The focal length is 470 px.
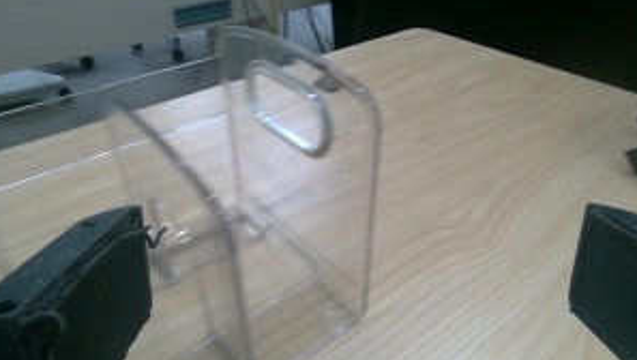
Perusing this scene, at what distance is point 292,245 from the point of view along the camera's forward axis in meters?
0.32

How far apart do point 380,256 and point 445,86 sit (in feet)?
1.00

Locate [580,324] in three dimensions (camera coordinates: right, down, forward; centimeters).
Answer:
(15.8, 8.8, 27.9)

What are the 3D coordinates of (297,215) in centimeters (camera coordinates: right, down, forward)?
(-1.4, 2.3, 29.9)

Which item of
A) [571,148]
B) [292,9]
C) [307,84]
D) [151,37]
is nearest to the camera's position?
[307,84]

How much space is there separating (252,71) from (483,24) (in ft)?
4.71

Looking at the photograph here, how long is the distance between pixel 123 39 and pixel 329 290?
1.43m

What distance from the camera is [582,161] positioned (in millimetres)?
426

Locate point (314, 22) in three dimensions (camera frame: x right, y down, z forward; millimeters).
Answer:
(-19, -657, 1969)

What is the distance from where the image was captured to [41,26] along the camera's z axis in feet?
4.30

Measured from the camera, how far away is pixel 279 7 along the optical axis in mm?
1768

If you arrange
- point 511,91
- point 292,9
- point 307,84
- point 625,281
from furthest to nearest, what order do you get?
point 292,9
point 511,91
point 307,84
point 625,281

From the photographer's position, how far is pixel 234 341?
0.23 metres

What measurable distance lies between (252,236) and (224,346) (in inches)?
4.05

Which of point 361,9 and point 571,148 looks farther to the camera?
point 361,9

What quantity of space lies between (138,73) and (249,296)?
2.03 meters

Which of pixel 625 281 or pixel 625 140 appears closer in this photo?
pixel 625 281

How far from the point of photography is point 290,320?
27.9 centimetres

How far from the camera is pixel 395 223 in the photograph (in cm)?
35.5

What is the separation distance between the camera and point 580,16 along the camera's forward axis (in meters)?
1.18

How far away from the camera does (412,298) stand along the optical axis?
0.968ft

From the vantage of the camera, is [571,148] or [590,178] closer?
[590,178]

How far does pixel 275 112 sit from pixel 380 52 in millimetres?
422
